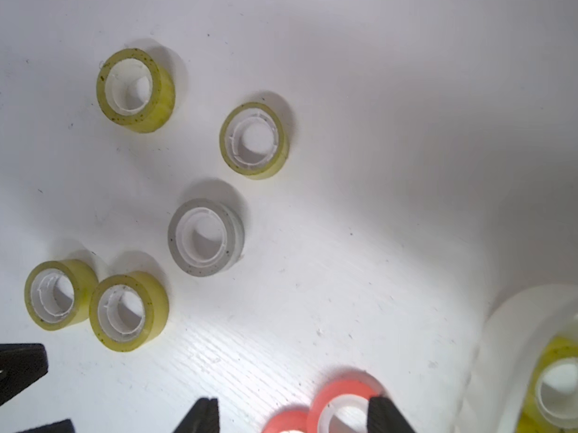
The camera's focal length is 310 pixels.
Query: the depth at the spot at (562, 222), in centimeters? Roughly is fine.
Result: Its depth is about 18 cm.
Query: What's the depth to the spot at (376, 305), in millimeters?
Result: It's 196 mm away.
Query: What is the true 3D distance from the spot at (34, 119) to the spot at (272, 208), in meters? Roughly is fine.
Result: They're about 0.19 m apart.
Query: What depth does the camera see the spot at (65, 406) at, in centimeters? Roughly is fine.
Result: I'd estimate 22 cm.
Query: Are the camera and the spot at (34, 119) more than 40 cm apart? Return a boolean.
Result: False
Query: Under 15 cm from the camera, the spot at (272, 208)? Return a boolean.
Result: False
